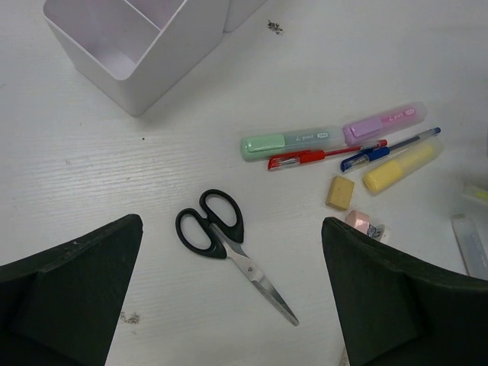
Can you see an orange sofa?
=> Nope.
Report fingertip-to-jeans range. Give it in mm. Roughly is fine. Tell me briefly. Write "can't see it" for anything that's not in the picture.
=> can't see it
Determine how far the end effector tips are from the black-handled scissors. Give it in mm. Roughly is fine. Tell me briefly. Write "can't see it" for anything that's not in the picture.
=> Something like 145 millimeters.
